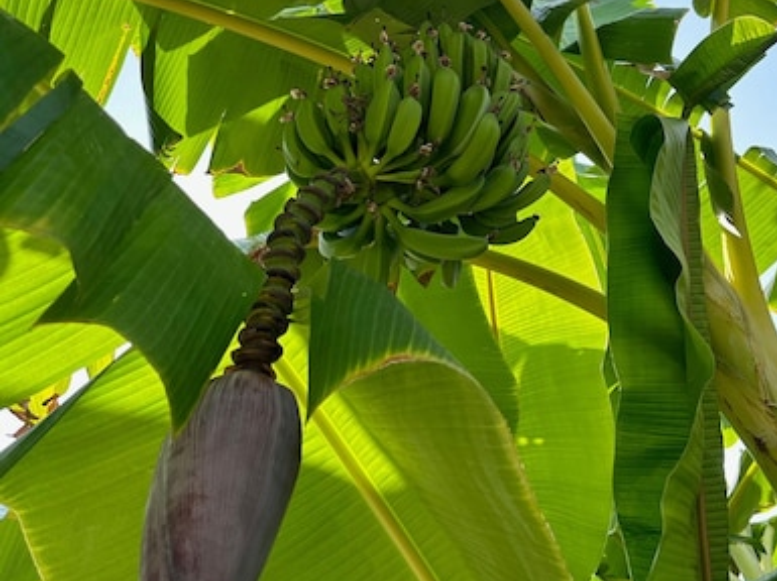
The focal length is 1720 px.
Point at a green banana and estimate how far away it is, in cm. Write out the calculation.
Location: (438, 245)
Edge pixels: (396, 235), (485, 249)
Apparent span = √((485 - 396)² + (249 - 235)²) = 90 px
Actual span ≈ 10.1 cm
Distance from the camera = focal length · actual span / apparent span = 1720 · 10.1 / 90 = 193.0 cm
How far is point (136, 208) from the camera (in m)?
1.61
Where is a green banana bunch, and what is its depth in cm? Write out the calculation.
Location: (418, 152)
Edge pixels: (285, 118), (547, 182)
Apparent span = √((547 - 285)² + (182 - 118)²) = 270 px
Actual span ≈ 31.1 cm
Distance from the camera = focal length · actual span / apparent span = 1720 · 31.1 / 270 = 198.1 cm
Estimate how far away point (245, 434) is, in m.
1.44
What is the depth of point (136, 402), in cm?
192.8
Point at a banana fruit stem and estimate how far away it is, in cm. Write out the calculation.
Location: (285, 269)
Edge pixels: (245, 368), (334, 170)
Apparent span = √((334 - 245)² + (368 - 170)²) = 217 px
Actual span ≈ 19.7 cm
Distance from the camera = focal length · actual span / apparent span = 1720 · 19.7 / 217 = 156.1 cm
